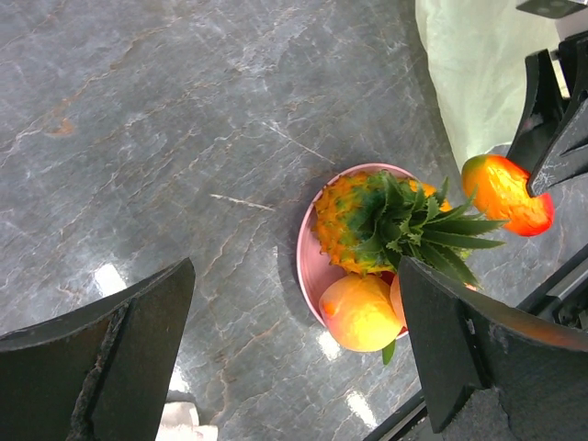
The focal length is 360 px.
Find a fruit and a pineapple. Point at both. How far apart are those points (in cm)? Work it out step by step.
Fruit: pixel (503, 197), depth ~ 29.2 cm
Pineapple: pixel (378, 218), depth ~ 28.5 cm
Difference across the image ~ 10.5 cm
Depth difference = 29.2 - 28.5 = 0.7 cm
Straight-line distance = sqrt(difference across the image**2 + depth difference**2) = sqrt(10.5**2 + 0.7**2) = 10.5 cm
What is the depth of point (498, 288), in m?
0.511
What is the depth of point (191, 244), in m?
0.346
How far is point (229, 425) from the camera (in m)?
0.360
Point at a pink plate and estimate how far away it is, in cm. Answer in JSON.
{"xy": [317, 275], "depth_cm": 38.4}
